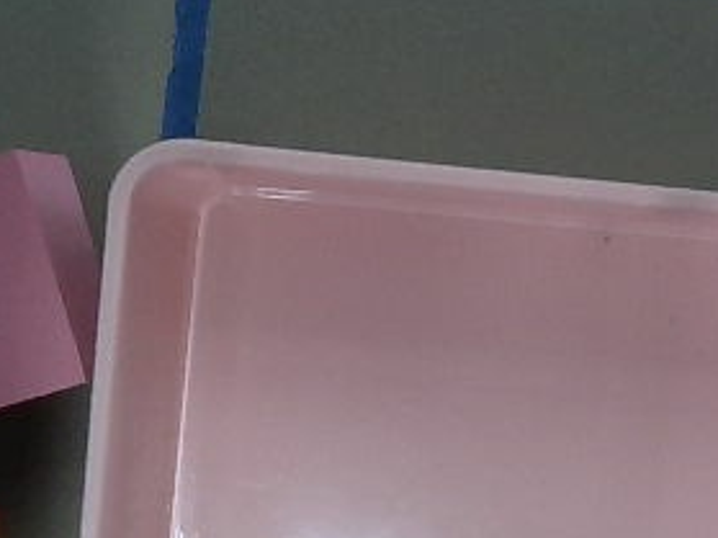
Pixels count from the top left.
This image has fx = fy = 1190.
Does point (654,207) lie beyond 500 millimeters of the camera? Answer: No
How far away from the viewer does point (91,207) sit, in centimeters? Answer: 35.1 centimeters
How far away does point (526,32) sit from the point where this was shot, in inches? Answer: 13.9 inches
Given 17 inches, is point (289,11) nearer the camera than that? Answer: Yes
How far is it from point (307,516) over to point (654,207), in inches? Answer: 6.0 inches
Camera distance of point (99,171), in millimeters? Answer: 350 millimeters
